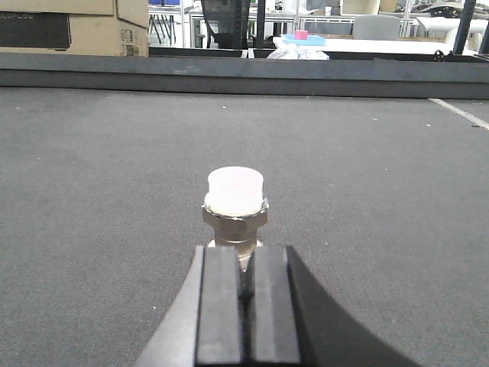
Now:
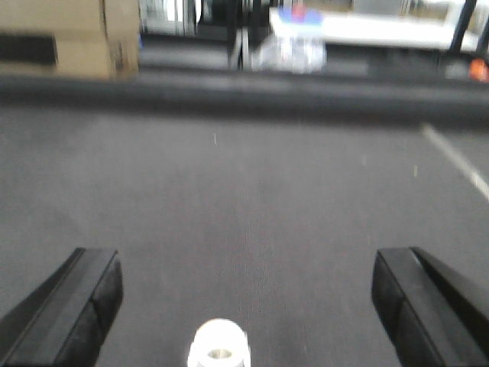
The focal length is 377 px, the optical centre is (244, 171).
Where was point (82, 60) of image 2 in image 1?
[94, 40]
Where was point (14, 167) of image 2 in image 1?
[25, 124]
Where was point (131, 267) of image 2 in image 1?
[140, 188]
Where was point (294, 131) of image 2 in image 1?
[303, 102]
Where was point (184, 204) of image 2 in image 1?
[194, 148]
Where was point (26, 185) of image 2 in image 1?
[36, 135]
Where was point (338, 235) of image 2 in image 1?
[353, 166]
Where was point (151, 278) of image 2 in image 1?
[162, 195]
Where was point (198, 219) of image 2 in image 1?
[208, 157]
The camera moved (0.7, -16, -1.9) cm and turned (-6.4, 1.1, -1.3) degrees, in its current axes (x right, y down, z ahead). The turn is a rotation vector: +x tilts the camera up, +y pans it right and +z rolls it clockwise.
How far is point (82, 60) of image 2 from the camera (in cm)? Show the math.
In image 1: (94, 40)
Lens distortion: small
Corrected for the turn = (94, 40) rotated by (6.4, -1.1, 1.3) degrees = (82, -14)
Disparity in y = -14 - 60 = -74 px
Pixels from centre = -14 - 171 = -185 px
Depth = (focal length * move down - pixels from centre * move ahead) / disparity = (377 * (-16) - (-185) * (-1.9)) / (-74) = (-6032 - 351.5) / (-74) = -6383.5 / (-74) = 86.3 cm
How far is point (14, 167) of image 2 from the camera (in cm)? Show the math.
In image 1: (25, 124)
Lens distortion: small
Corrected for the turn = (25, 124) rotated by (6.4, -1.1, 1.3) degrees = (12, 74)
Disparity in y = 74 - 167 = -93 px
Pixels from centre = 74 - 171 = -97 px
Depth = (focal length * move down - pixels from centre * move ahead) / disparity = (377 * (-16) - (-97) * (-1.9)) / (-93) = (-6032 - 184.3) / (-93) = -6216.3 / (-93) = 66.8 cm
